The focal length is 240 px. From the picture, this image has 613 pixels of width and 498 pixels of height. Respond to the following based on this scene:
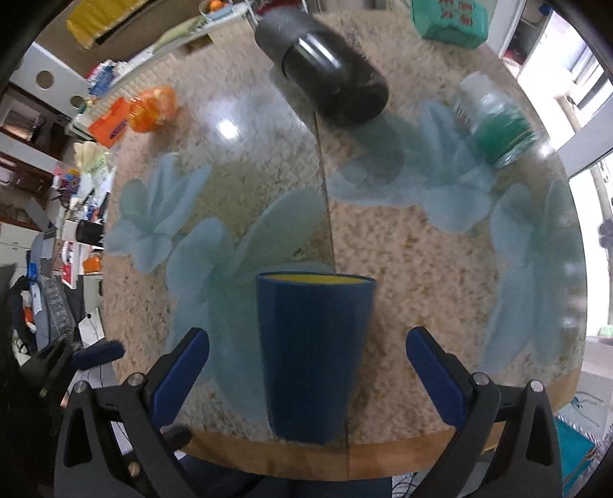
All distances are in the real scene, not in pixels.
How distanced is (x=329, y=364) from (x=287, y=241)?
110 mm

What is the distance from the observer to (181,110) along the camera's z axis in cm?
24.3

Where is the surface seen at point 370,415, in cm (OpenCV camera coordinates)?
(5.3, 13.3, 16.6)

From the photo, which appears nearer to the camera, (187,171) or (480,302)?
(480,302)

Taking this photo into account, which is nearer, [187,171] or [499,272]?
[499,272]

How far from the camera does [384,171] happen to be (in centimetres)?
18.5

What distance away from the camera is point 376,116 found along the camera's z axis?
0.176m

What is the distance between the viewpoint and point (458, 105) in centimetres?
15.2

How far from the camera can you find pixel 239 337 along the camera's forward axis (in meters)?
0.194

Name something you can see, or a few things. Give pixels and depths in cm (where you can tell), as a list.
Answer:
- dark blue ribbed cup (314, 356): 11.2 cm
- teal box (448, 18)
- round table (383, 245): 18.0 cm
- black cylinder (329, 77): 14.2 cm
- green-and-white bottle (494, 118)

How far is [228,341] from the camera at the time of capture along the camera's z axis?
0.195 metres

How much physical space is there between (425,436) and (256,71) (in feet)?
1.480

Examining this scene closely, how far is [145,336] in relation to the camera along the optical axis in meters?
0.215

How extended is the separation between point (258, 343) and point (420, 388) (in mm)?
144

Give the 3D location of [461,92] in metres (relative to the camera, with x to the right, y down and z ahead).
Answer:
(0.137, -0.152, 0.137)

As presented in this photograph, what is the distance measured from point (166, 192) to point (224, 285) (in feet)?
0.447

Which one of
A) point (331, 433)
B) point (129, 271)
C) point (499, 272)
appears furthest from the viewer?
point (129, 271)

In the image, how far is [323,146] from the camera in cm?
19.7
